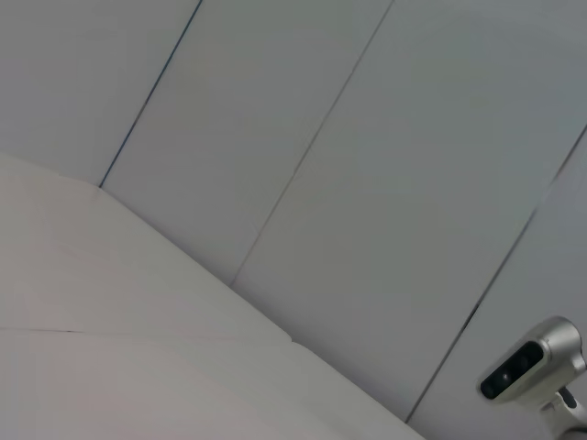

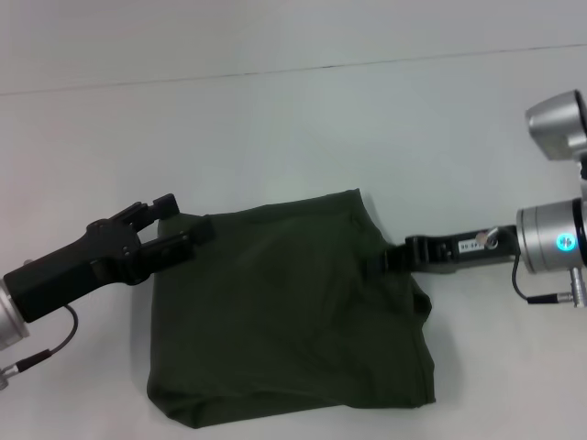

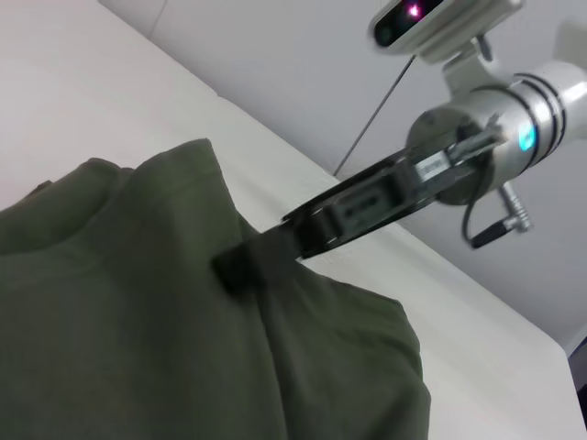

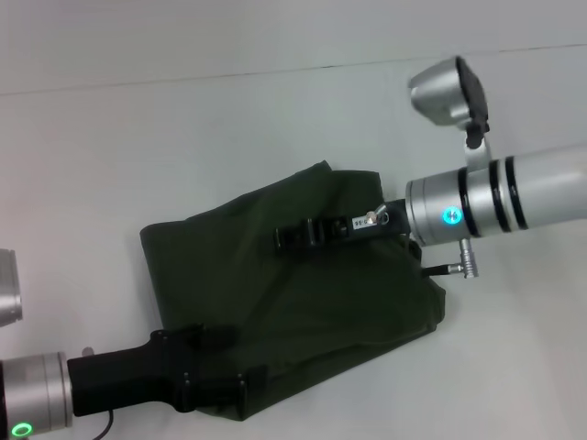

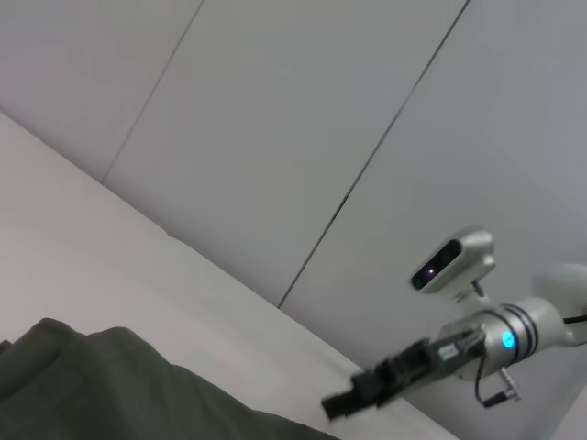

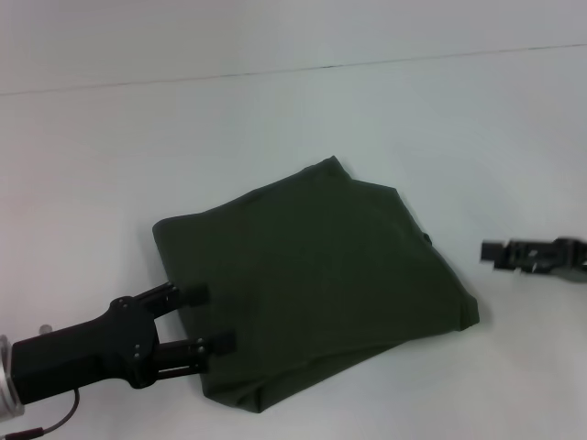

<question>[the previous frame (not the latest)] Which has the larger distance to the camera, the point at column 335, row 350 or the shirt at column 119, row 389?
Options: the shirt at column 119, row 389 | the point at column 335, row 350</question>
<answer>the point at column 335, row 350</answer>
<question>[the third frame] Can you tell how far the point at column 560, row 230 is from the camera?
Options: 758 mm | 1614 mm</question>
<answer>758 mm</answer>
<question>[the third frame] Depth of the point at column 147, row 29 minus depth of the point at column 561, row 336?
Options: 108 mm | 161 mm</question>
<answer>161 mm</answer>
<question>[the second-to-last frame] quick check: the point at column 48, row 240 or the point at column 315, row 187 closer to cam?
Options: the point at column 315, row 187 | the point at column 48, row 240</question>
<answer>the point at column 48, row 240</answer>
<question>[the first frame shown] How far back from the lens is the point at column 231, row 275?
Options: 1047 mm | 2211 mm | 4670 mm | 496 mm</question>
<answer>1047 mm</answer>
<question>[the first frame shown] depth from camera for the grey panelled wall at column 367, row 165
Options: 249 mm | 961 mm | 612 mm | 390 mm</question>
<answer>961 mm</answer>
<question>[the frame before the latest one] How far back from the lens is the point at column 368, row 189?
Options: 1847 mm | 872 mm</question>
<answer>872 mm</answer>
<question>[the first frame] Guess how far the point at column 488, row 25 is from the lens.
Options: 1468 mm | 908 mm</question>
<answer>908 mm</answer>
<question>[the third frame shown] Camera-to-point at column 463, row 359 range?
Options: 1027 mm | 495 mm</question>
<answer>495 mm</answer>
